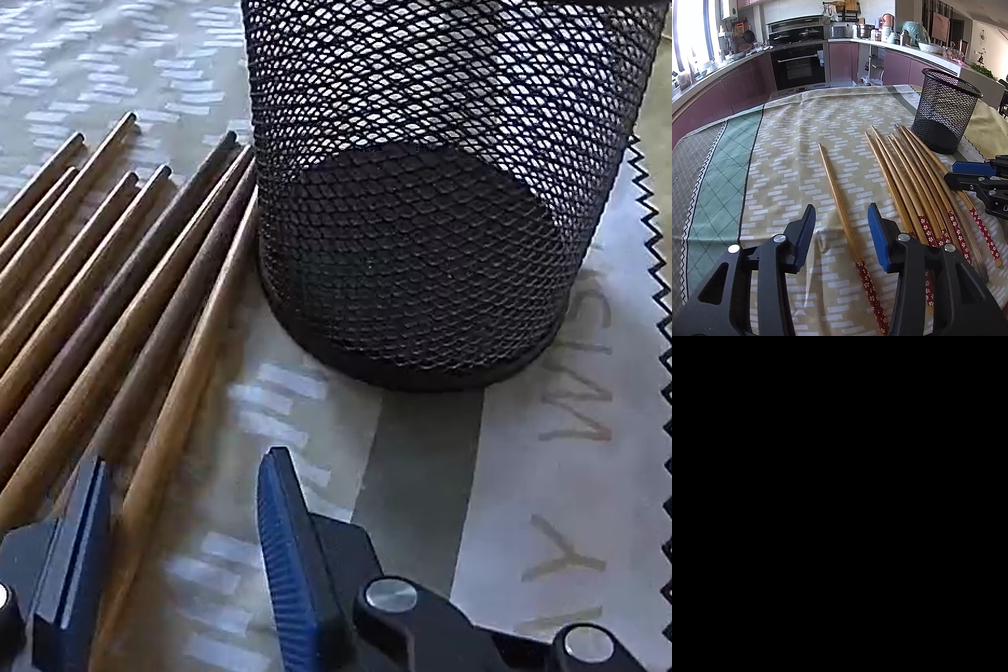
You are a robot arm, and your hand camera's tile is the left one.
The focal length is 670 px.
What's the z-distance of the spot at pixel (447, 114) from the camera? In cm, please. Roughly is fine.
10 cm.
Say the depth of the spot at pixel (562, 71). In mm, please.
88 mm.
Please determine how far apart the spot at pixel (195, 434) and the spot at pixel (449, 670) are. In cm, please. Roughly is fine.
8 cm.
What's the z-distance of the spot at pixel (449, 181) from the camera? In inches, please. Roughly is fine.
4 in.
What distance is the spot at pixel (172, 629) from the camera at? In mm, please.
114 mm.
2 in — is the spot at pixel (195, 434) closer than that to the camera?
No.
